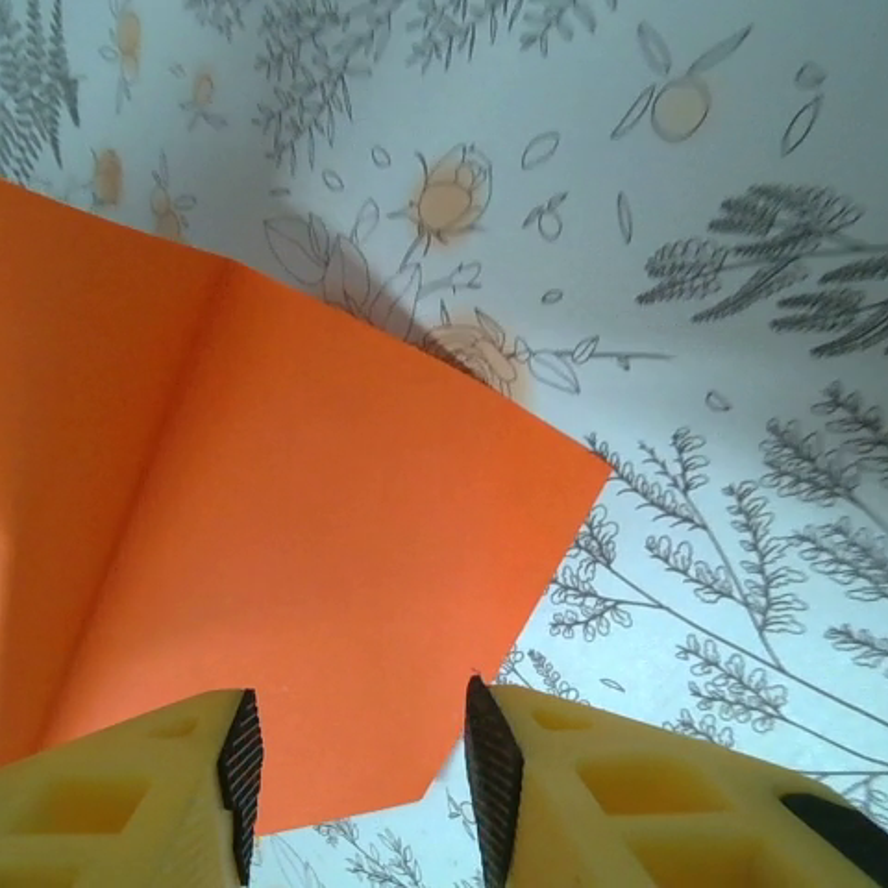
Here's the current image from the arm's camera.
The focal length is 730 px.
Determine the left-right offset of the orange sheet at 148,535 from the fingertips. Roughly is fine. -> left 5 cm
